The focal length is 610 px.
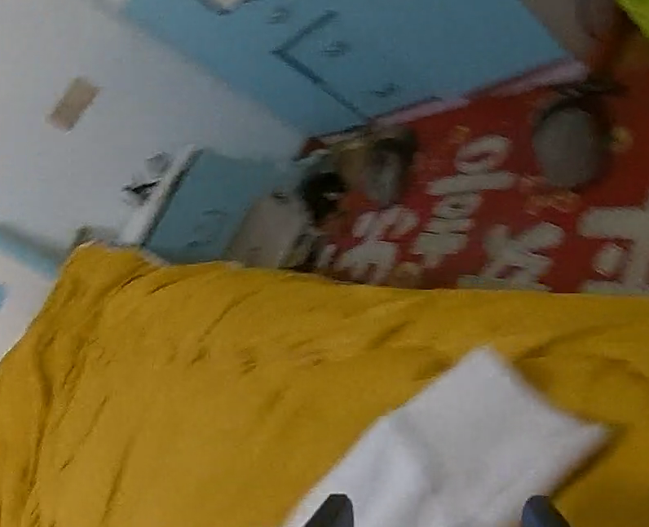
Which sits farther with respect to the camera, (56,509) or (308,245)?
(308,245)

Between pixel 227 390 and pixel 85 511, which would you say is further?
pixel 85 511

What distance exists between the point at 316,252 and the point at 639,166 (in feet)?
3.335

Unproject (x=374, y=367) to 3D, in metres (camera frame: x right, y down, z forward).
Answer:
(0.030, 0.063, 0.366)

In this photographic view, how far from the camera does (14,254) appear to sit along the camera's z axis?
167.9cm

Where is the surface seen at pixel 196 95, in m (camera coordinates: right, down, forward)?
(-0.427, -0.551, 1.930)

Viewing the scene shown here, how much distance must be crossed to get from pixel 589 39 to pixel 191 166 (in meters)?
1.031

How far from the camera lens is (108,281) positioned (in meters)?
1.248

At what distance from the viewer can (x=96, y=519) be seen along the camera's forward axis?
1.998ft

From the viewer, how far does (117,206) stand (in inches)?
72.80

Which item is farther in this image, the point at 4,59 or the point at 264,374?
the point at 4,59

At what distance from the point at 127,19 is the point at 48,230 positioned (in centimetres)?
68.8

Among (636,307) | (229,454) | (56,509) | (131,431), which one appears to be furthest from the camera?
(56,509)

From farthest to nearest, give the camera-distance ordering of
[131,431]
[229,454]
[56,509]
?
[56,509] > [131,431] > [229,454]

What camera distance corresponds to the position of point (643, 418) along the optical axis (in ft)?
0.747

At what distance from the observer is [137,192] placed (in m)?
1.746

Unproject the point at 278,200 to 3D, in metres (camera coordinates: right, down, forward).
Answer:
(-0.142, -0.192, 1.854)

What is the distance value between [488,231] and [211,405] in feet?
2.836

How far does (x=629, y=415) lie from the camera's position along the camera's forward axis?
0.765ft

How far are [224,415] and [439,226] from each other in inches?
39.23

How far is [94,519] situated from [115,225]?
135.6 centimetres

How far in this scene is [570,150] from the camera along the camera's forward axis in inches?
42.65

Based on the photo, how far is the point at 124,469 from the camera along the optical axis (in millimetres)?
597
